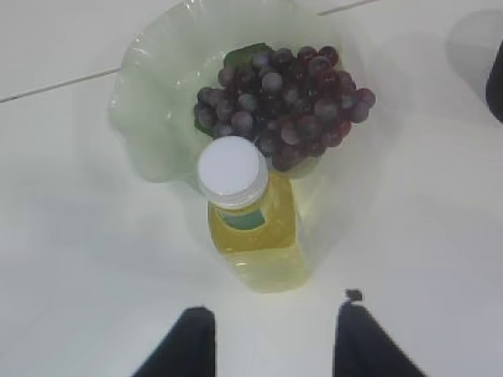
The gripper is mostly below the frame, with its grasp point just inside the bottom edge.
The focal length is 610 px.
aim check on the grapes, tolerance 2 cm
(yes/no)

No.

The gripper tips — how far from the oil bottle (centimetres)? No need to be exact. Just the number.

27

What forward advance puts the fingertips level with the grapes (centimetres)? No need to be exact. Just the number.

41

